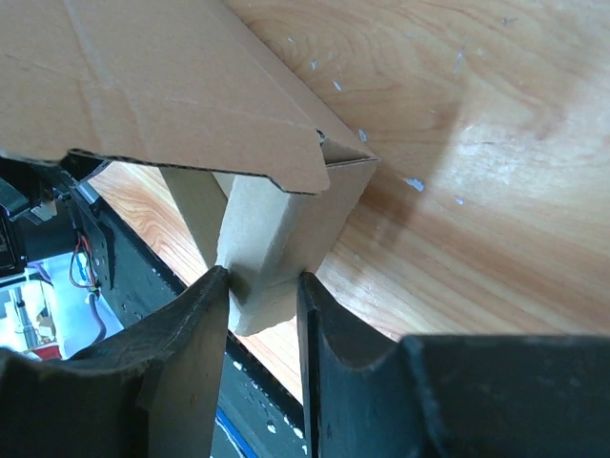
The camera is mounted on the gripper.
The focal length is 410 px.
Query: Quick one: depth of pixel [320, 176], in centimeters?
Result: 10 cm
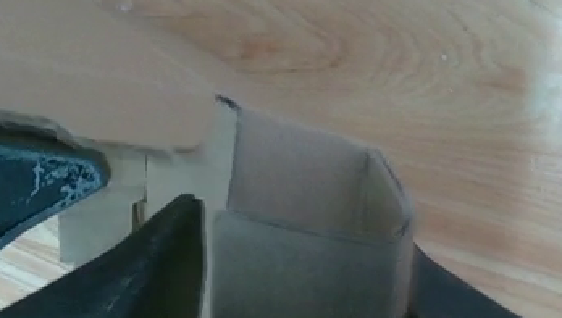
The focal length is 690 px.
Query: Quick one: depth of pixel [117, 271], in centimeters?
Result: 10 cm
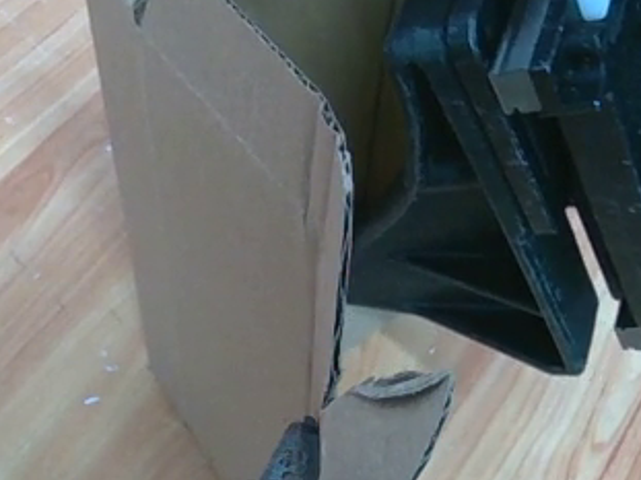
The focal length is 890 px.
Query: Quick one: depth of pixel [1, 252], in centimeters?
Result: 26 cm
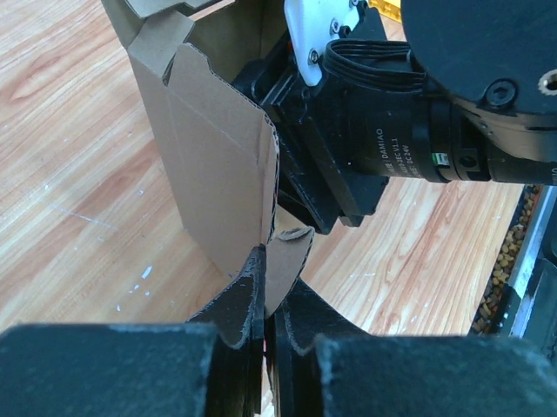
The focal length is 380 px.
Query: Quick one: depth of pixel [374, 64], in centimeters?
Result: 15 cm
